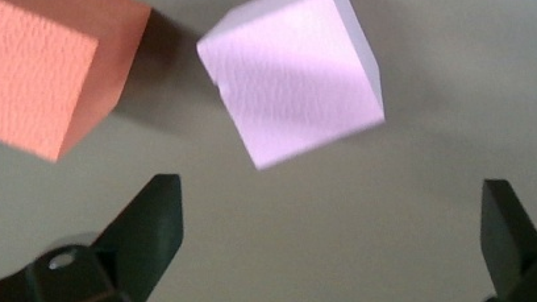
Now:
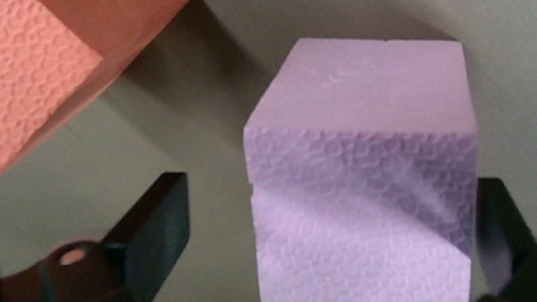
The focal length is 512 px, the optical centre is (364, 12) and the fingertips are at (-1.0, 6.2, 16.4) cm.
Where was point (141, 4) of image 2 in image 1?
[115, 16]
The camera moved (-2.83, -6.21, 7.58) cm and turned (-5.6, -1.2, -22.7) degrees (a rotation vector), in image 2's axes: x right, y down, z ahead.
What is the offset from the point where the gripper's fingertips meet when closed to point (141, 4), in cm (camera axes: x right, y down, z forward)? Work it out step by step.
Same point in image 1: (115, 16)
Lens distortion: small
Without the rotation = (115, 16) rotated by (5.6, 1.2, 22.7) degrees = (152, -128)
Disparity in y = -128 - 4 = -132 px
Pixels from centre = -128 - 12 = -140 px
Depth = (focal length · move down - pixels from centre · move ahead) / disparity = (512 · (-6.21) - (-140) · 7.58) / (-132) = (-3179.52 - (-1061.2)) / (-132) = -2118.32 / (-132) = 16.0 cm
Right of the camera = (x - centre x) · depth / focal length = (141 - 364) · 16.0 / 512 = -7.0 cm
Down from the camera = (y - centre y) · depth / focal length = (4 - 12) · 16.0 / 512 = -0.2 cm
From the fingertips = (right, down, depth) - fingertips = (-7.0, -0.2, 16.0) - (-1.0, 6.2, 16.4) = (-6.0, -6.4, -0.4) cm
Between the fingers? no
